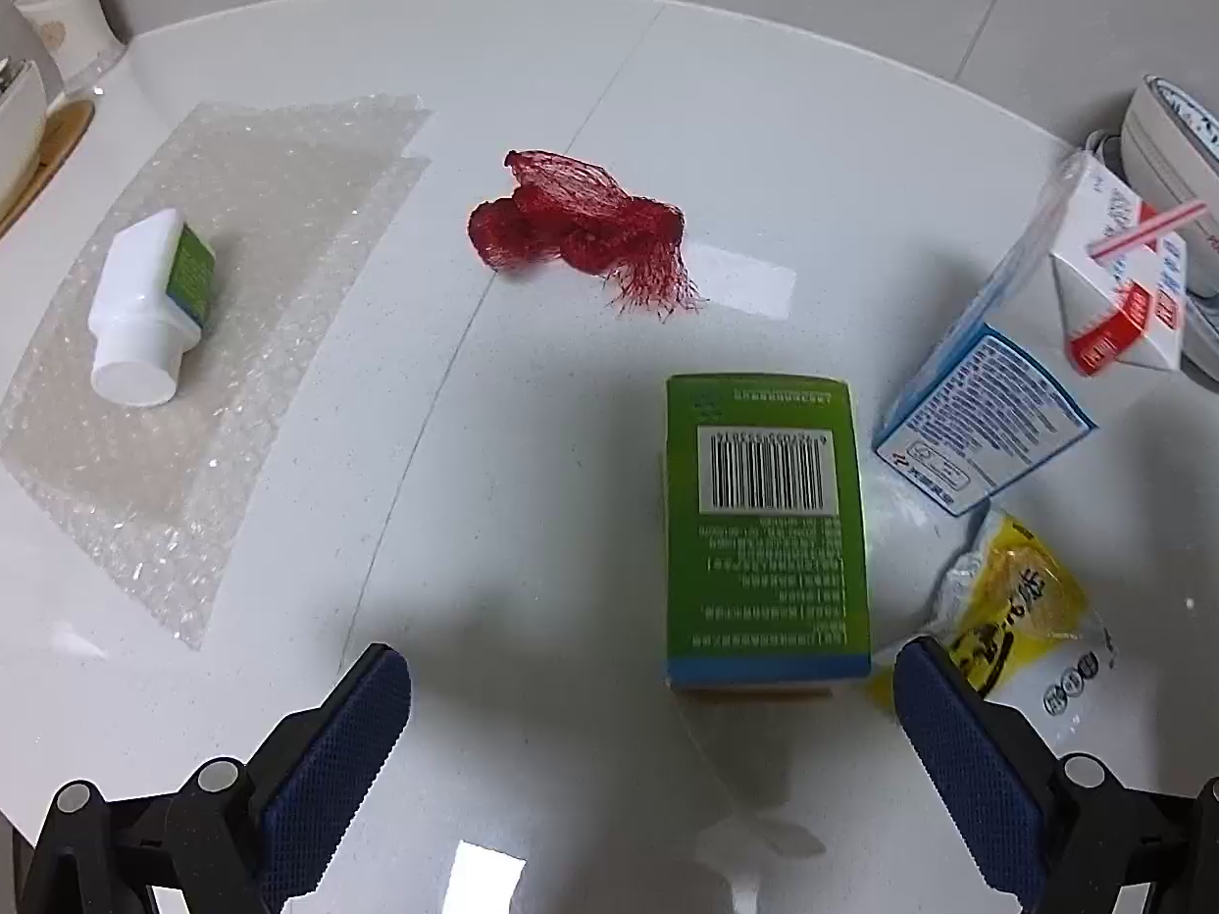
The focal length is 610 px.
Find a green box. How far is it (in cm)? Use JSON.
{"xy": [765, 553], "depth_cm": 13.2}
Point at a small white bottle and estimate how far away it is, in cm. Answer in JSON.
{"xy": [155, 283], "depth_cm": 15.0}
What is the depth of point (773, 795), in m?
0.157
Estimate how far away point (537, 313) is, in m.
0.204
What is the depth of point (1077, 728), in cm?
16.8
